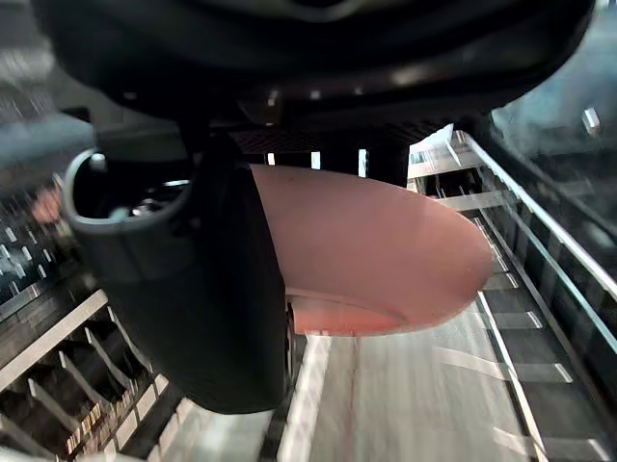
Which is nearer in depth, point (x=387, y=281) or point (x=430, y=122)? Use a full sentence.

From the camera's viewpoint, the closer of point (x=387, y=281) and point (x=430, y=122) is point (x=430, y=122).

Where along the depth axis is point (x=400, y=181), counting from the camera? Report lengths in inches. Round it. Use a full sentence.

The camera sees point (x=400, y=181) at a depth of 4 in.

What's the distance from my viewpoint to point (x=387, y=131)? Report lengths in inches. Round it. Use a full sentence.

Point (x=387, y=131) has a depth from the camera of 3 in.

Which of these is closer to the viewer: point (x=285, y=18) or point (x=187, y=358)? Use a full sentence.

Out of point (x=285, y=18) and point (x=187, y=358), closest to the camera is point (x=285, y=18).

